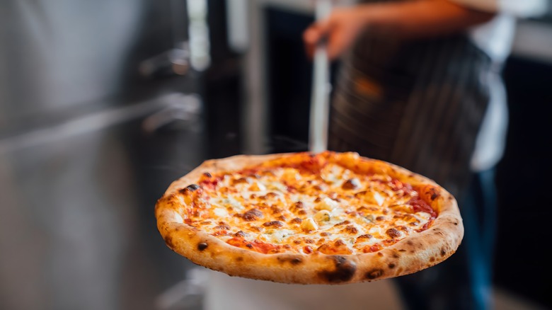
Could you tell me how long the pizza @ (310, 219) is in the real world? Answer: 295 mm
